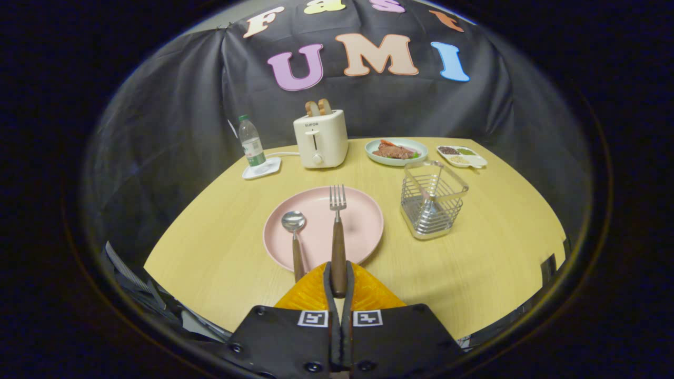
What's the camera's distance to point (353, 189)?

35.2 cm

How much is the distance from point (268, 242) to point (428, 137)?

84.8 cm

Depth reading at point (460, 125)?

63.8 cm

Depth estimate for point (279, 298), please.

19.1 cm

